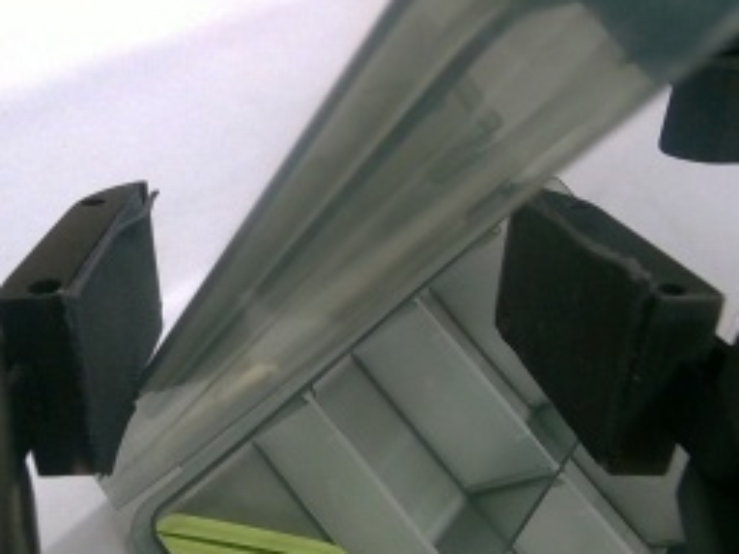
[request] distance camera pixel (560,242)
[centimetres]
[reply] 9.7 cm
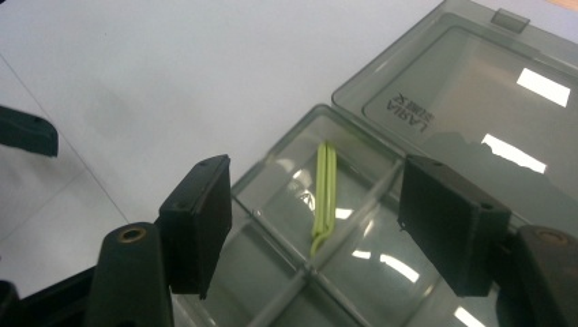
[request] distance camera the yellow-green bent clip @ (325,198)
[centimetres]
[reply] 16.0 cm
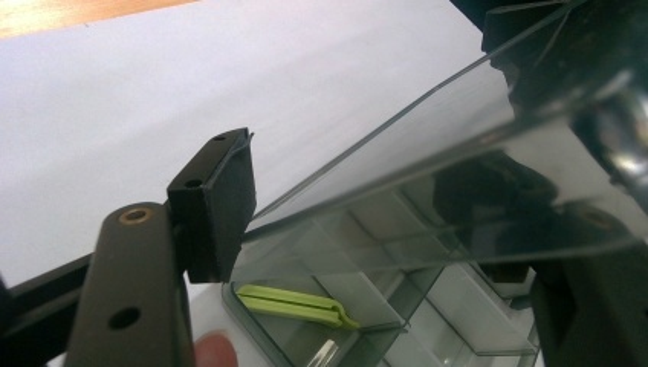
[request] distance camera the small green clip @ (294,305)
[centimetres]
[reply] 16.2 cm
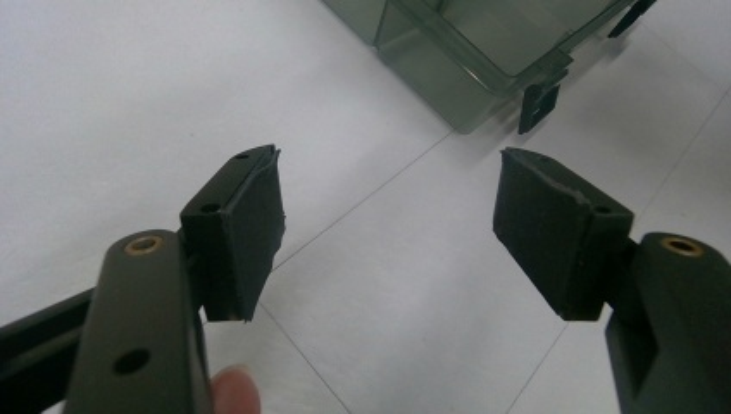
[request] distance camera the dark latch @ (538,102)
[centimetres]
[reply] 16.9 cm
